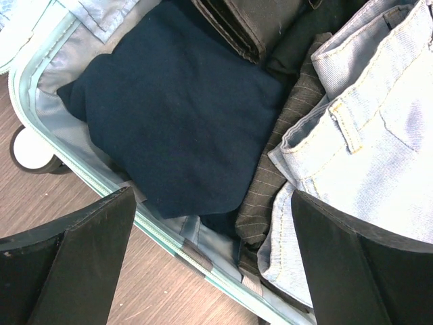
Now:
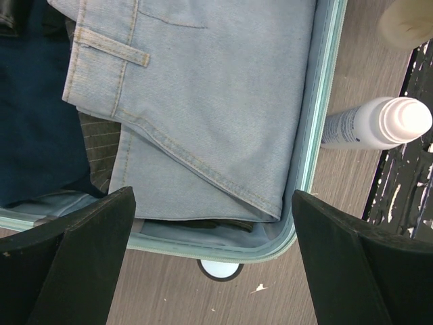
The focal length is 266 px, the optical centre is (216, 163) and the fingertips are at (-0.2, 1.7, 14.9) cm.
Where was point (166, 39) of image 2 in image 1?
[375, 139]
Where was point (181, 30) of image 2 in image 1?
[391, 139]
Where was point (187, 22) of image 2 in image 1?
[400, 136]
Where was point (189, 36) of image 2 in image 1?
[395, 147]
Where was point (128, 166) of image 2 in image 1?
[282, 229]
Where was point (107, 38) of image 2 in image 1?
[352, 121]
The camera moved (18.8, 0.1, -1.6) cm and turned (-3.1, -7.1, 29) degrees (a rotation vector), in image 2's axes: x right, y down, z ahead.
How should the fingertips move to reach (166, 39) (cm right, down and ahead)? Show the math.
Same point in image 1: (375, 139)
Lens distortion: small
With the camera's turn undone = (375, 139) rotated by (3.1, 7.1, -29) degrees = (385, 32)
Parallax in x = 385 − 166 = 219 px
Pixels from centre = 385 − 216 = 169 px
Depth = (focal length × move right − pixels from centre × move ahead) / parallax = (266 × 18.8 − 169 × (-1.6)) / 219 = (5000.8 − (-270.4)) / 219 = 5271.2 / 219 = 24.1 cm
Right of the camera = (x − centre x) × depth / focal length = (166 − 216) × 24.1 / 266 = -4.5 cm
Down from the camera = (y − centre y) × depth / focal length = (39 − 163) × 24.1 / 266 = -11.2 cm
From the fingertips = (right, down, depth) − fingertips = (-4.5, -11.2, 24.1) − (-0.2, 1.7, 14.9) = (-4.3, -12.9, 9.2) cm
Between the fingers? no
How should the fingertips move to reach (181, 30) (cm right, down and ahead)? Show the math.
Same point in image 1: (391, 139)
Lens distortion: small
With the camera's turn undone = (391, 139) rotated by (3.1, 7.1, -29) degrees = (402, 22)
Parallax in x = 402 − 181 = 221 px
Pixels from centre = 402 − 216 = 186 px
Depth = (focal length × move right − pixels from centre × move ahead) / parallax = (266 × 18.8 − 186 × (-1.6)) / 221 = (5000.8 − (-297.6)) / 221 = 5298.4 / 221 = 24.0 cm
Right of the camera = (x − centre x) × depth / focal length = (181 − 216) × 24.0 / 266 = -3.2 cm
Down from the camera = (y − centre y) × depth / focal length = (30 − 163) × 24.0 / 266 = -12.0 cm
From the fingertips = (right, down, depth) − fingertips = (-3.2, -12.0, 24.0) − (-0.2, 1.7, 14.9) = (-3.0, -13.7, 9.1) cm
Between the fingers? no
